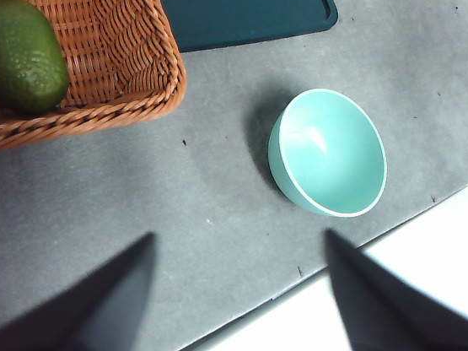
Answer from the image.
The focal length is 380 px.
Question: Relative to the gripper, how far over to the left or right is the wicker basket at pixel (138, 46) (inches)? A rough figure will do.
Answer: 3 inches left to line up with the wicker basket at pixel (138, 46).

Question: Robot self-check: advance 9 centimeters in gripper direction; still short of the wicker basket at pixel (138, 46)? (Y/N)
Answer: Y

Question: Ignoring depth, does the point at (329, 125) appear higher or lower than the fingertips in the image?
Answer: In the image, the point at (329, 125) appears higher than the fingertips.

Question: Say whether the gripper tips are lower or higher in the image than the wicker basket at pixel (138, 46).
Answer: In the image, the gripper tips appear lower than the wicker basket at pixel (138, 46).

